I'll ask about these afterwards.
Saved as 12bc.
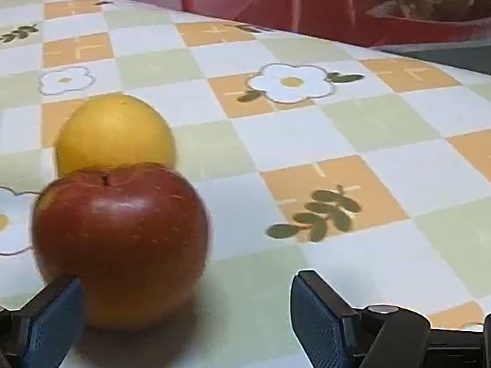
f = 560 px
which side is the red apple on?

Left

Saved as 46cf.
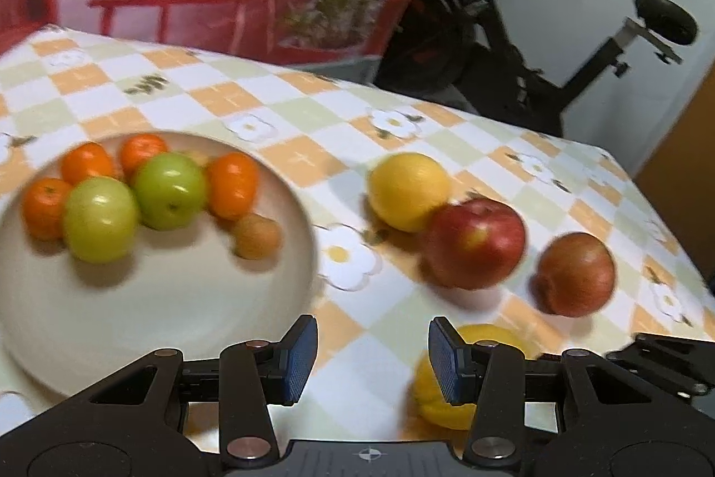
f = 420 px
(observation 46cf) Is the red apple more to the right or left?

Right

